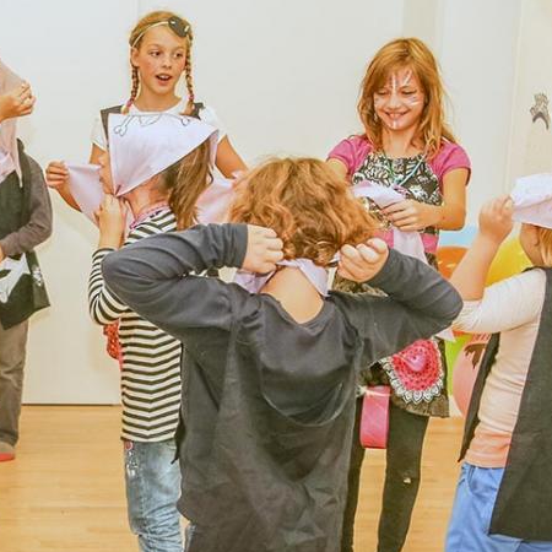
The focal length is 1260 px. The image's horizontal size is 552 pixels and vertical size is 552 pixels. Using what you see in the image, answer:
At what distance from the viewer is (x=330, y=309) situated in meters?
2.09

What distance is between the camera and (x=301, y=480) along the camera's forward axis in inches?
81.3

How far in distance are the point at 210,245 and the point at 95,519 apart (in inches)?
90.4

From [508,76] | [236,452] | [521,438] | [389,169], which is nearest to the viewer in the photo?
[236,452]

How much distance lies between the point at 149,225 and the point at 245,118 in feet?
9.56

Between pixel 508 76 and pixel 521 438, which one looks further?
pixel 508 76

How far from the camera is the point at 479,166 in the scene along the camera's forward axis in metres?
5.66

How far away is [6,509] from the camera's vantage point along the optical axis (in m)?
4.12

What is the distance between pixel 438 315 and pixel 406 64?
4.61 feet

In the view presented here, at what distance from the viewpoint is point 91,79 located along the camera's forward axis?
17.8ft

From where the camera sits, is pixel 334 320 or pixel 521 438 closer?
pixel 334 320

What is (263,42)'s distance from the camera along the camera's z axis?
5.61 m

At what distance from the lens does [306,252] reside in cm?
206

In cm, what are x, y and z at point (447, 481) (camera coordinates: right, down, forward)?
(64, 77, 472)

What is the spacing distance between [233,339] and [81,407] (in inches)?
146

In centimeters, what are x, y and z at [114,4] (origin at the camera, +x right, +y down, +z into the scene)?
(-69, -115, 540)

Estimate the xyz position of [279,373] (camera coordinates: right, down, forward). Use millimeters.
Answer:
(5, 155, 2000)

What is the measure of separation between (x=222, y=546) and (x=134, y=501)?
93cm

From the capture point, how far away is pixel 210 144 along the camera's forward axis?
292cm

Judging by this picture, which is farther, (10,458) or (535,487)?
(10,458)

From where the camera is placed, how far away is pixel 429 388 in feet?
11.2

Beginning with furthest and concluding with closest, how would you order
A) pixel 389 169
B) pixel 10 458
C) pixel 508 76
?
pixel 508 76, pixel 10 458, pixel 389 169

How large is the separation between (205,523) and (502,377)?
0.89 meters
